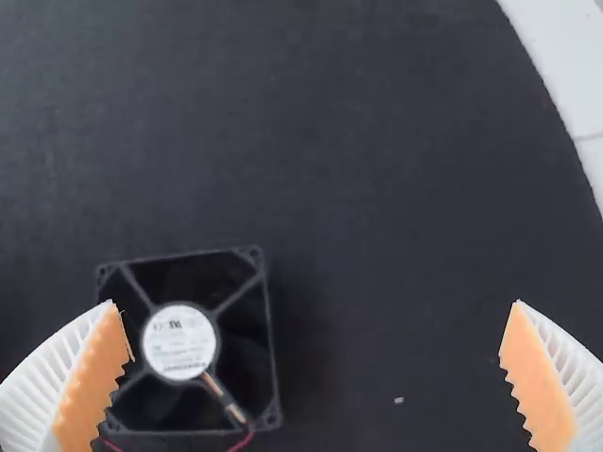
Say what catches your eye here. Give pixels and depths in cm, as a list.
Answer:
- fan (193, 340): 24.8 cm

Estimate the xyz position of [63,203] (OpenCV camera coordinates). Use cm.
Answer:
(-16.4, -1.6, 32.5)

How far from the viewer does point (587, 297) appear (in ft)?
0.91

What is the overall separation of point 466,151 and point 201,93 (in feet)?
0.61

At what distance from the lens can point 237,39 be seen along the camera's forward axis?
37.7cm

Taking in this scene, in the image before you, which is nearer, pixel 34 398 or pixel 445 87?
pixel 34 398

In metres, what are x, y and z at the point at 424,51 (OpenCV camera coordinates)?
(0.092, -0.131, 0.360)

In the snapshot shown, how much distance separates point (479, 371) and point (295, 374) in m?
0.10

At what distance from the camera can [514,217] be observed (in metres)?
0.30

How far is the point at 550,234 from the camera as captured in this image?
29.5 centimetres

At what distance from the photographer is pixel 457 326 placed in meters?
0.28

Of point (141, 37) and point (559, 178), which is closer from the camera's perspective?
point (559, 178)

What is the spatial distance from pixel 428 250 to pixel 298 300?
0.266 feet

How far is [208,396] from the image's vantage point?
0.24m

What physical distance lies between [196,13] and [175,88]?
8.5cm

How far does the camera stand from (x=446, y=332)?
0.28 m

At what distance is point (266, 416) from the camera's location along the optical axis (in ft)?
0.78
